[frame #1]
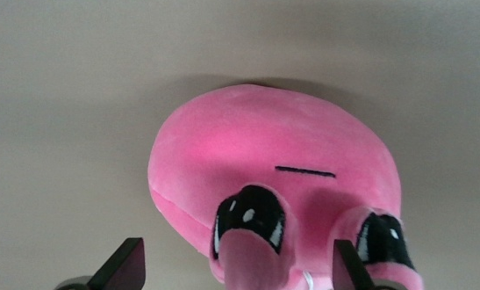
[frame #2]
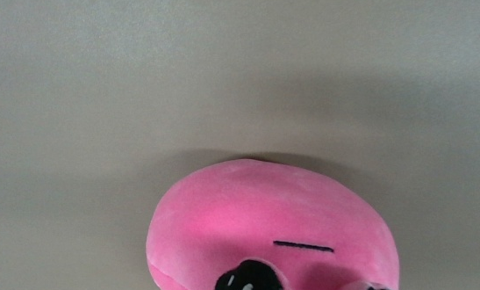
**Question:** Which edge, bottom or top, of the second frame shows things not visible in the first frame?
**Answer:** top

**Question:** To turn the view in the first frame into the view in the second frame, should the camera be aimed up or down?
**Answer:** up

